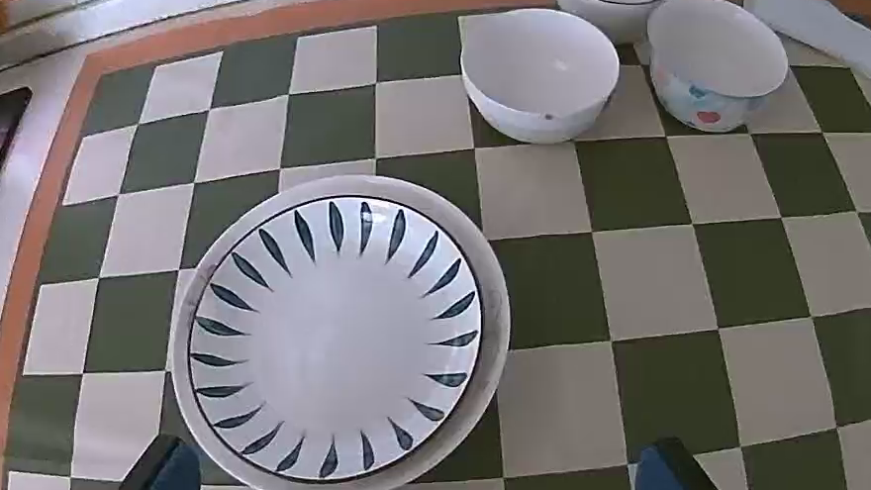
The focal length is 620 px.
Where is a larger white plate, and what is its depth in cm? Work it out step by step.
Pixel: (339, 326)
Opposite edges: (178, 400), (501, 278)
Size in the image = √((501 − 178)² + (400 − 278)²) = 345 px
Physical size ≈ 20.3 cm
Distance = focal length × physical size ÷ size in the image = 620 × 20.3 ÷ 345 = 36.5 cm
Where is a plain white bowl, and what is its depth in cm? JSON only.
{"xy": [537, 67], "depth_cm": 44.6}
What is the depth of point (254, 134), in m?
0.482
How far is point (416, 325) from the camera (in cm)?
36.3
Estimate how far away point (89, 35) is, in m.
0.583
